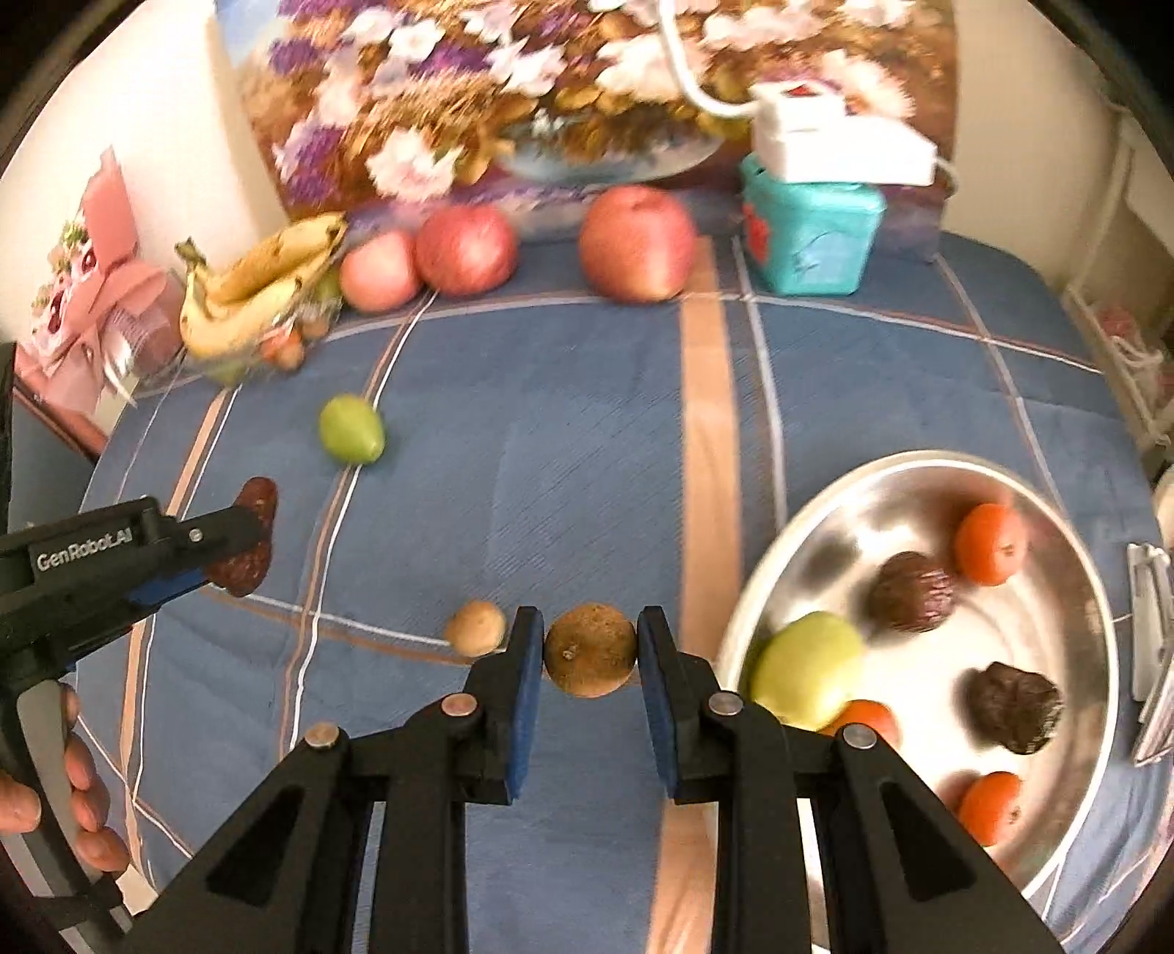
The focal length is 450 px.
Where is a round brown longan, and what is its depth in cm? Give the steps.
Location: (588, 649)
Opposite edges: (589, 602), (589, 698)
Size in the image = 698 − 602 = 96 px
Actual size ≈ 2.6 cm
Distance = focal length × actual size ÷ size in the image = 450 × 2.6 ÷ 96 = 12.2 cm
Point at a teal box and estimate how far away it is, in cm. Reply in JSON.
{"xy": [807, 227], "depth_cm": 20.8}
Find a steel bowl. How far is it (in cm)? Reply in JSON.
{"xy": [807, 514], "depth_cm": 16.4}
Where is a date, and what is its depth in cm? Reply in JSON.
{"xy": [249, 572], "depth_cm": 14.4}
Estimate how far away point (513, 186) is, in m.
0.289
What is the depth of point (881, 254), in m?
0.272
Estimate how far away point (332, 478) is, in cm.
25.3
